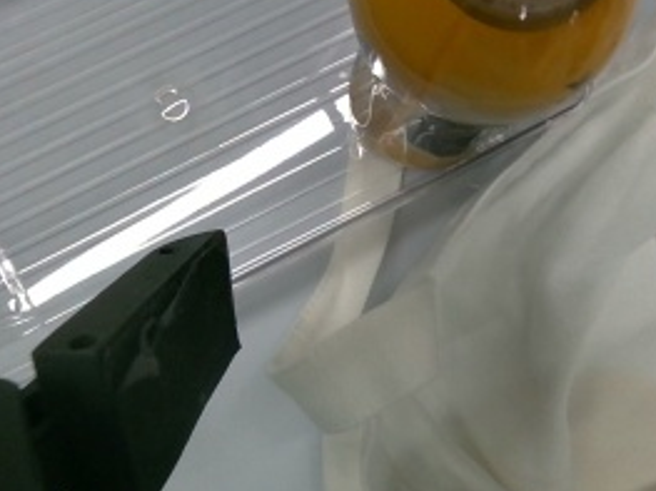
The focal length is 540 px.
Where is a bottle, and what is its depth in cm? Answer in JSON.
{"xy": [495, 3], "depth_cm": 9.3}
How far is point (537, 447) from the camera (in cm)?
18.6
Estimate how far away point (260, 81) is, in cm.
22.6
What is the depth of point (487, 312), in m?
0.20
